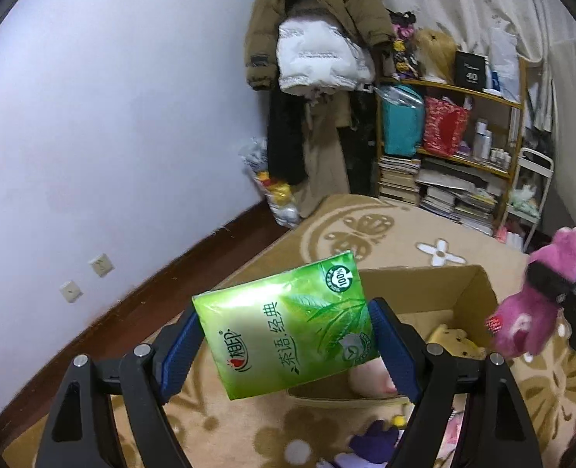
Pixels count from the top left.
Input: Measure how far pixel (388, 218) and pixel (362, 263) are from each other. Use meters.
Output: Estimated: 0.172 m.
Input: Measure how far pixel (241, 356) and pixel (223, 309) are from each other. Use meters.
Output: Estimated: 0.021 m.
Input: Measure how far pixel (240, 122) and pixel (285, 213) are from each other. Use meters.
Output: Estimated: 0.544 m.
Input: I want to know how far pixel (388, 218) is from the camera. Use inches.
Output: It's roughly 21.2 in from the lens.
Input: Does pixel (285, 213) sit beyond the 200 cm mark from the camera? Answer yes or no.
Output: No
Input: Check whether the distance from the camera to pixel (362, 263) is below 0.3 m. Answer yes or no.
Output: No
